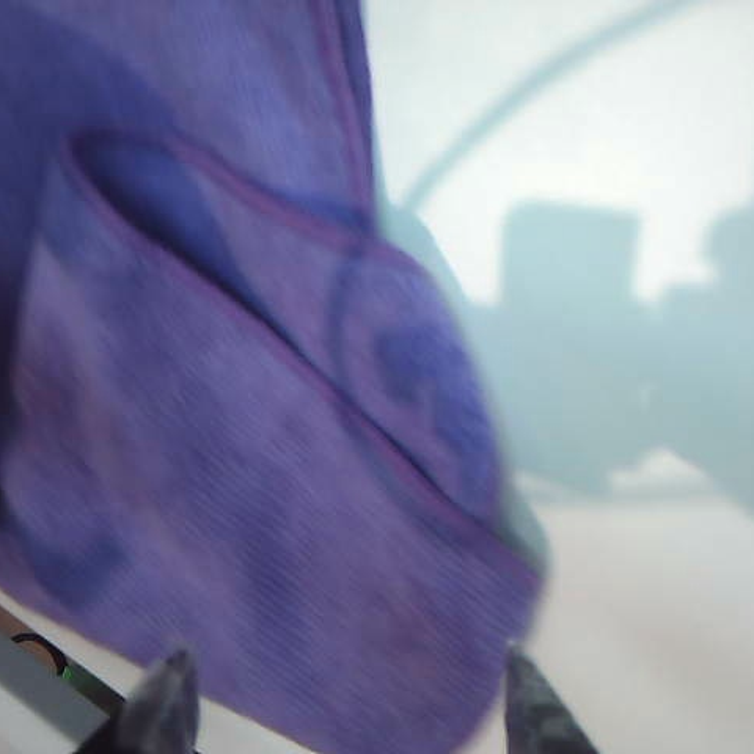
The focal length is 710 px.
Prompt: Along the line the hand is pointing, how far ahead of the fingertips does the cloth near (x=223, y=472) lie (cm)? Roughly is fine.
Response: about 9 cm

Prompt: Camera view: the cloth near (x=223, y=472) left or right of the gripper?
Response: left

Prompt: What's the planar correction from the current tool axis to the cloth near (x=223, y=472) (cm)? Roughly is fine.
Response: 5 cm left; 4 cm down

